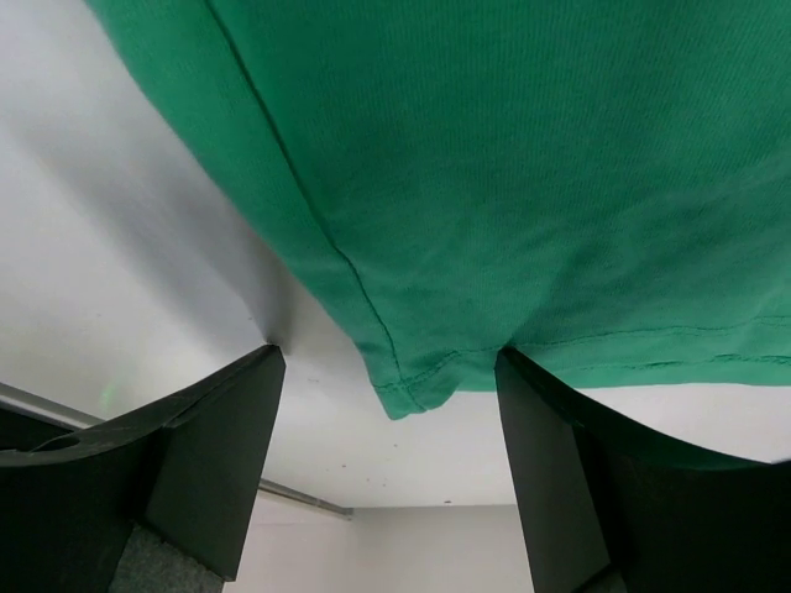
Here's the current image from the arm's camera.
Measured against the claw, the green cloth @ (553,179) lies right.
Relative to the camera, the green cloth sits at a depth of eight centimetres.
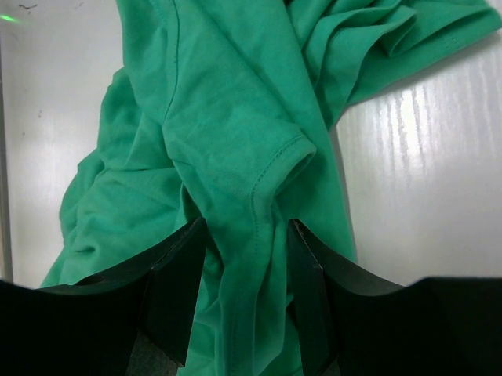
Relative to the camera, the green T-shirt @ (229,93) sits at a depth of fifteen centimetres.
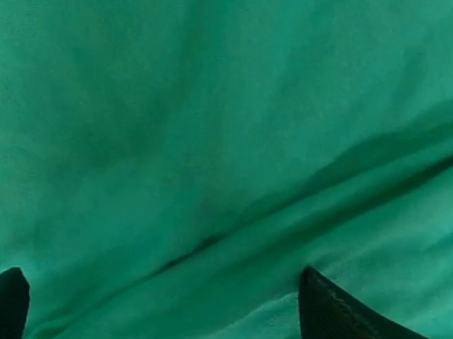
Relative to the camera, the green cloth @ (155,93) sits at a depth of thirteen centimetres.
